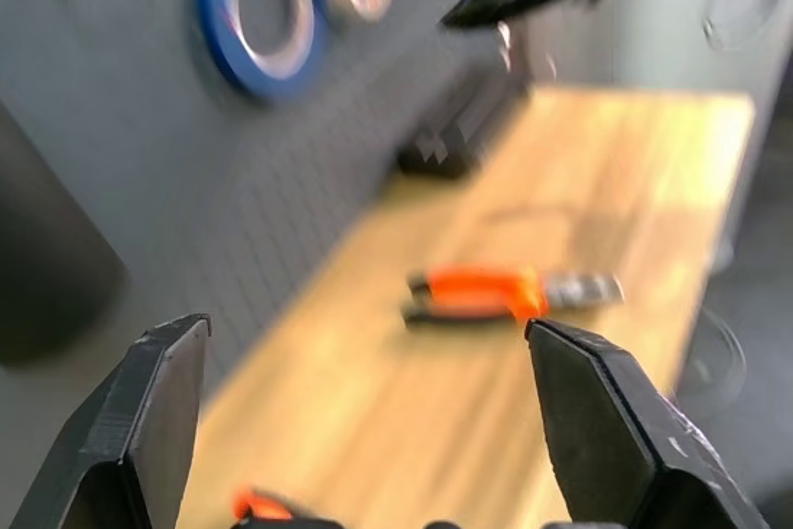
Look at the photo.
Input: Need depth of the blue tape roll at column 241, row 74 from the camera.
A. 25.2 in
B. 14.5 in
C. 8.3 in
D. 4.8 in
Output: B
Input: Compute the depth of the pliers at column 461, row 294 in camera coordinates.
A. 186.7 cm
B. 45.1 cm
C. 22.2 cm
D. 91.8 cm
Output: B
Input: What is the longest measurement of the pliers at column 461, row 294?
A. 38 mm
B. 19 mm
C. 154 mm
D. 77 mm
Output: C
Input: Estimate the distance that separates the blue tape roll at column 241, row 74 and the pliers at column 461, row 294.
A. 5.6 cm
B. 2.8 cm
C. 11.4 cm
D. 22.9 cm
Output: D
